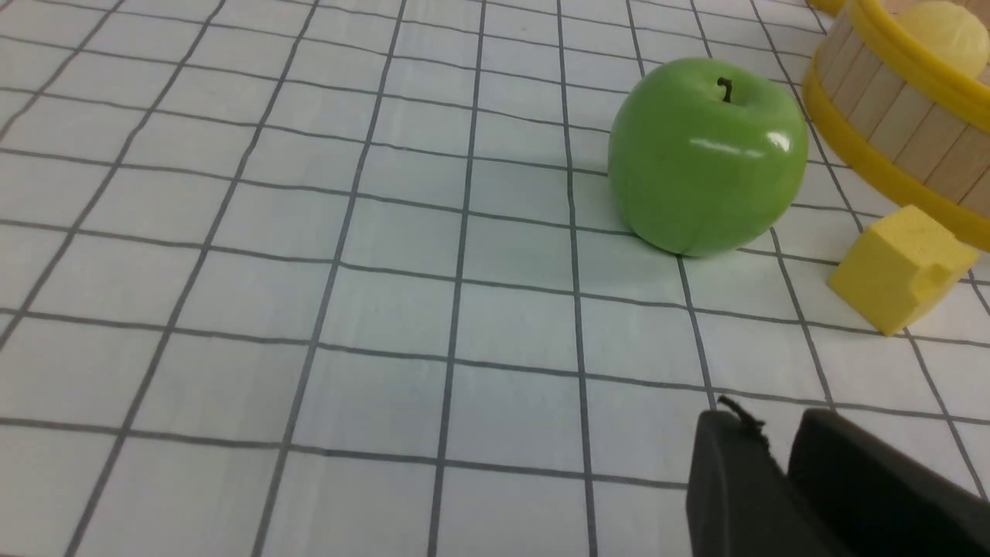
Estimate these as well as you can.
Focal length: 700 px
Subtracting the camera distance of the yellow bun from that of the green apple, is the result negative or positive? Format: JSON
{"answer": "negative"}
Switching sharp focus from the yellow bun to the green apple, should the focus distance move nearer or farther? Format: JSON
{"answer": "nearer"}
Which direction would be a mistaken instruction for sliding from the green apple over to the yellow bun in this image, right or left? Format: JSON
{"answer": "left"}
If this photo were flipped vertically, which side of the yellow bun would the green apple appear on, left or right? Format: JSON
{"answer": "left"}
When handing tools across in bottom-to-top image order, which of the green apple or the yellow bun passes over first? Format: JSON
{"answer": "the green apple"}
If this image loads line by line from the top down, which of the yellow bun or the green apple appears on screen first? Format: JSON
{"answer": "the yellow bun"}
